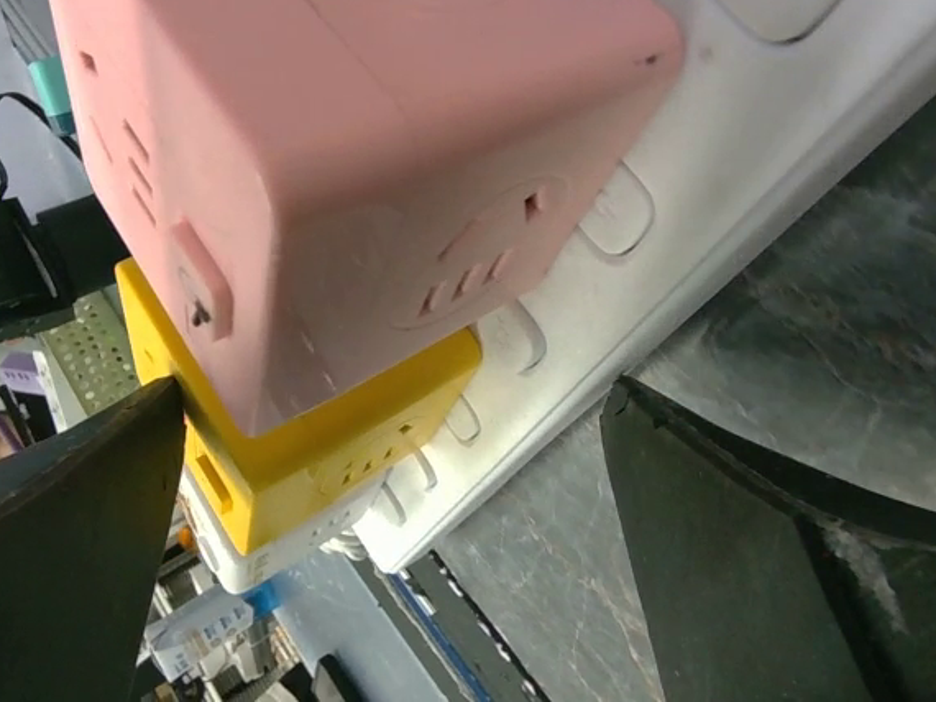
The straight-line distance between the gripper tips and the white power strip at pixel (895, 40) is 4.0 in.
